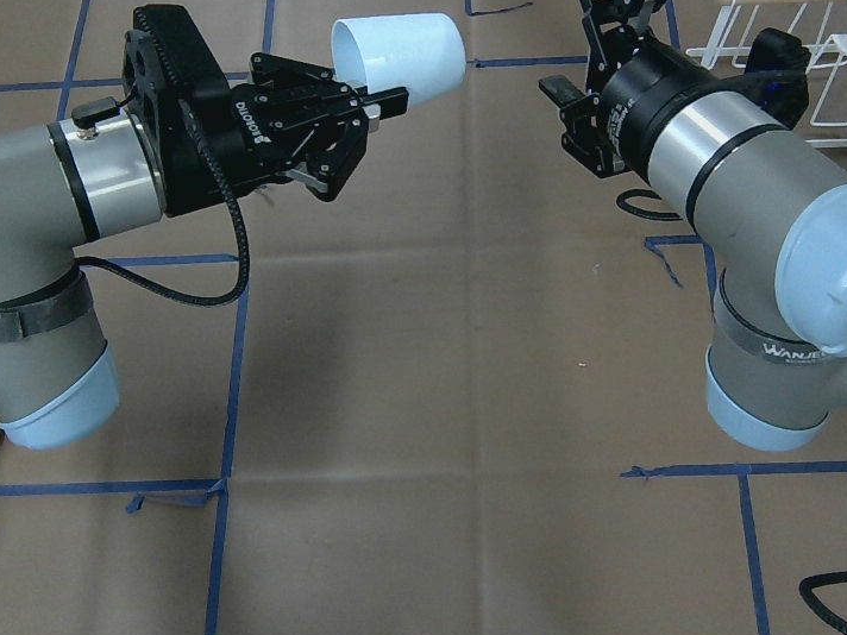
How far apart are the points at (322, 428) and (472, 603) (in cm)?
21.4
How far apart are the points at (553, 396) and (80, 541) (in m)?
0.467
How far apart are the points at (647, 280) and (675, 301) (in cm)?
3.5
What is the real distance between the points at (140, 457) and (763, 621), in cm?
59.2
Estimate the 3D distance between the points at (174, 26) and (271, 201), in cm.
45.0
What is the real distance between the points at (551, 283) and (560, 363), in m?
0.085
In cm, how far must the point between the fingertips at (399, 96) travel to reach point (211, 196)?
15.9
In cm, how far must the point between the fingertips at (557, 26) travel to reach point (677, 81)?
16.2
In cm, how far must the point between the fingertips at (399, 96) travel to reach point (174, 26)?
17.5
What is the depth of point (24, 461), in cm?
81.1
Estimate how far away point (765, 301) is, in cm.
43.3
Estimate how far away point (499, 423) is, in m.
0.804
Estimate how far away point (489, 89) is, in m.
0.965
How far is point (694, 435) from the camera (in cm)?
79.5
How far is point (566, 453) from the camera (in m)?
0.793
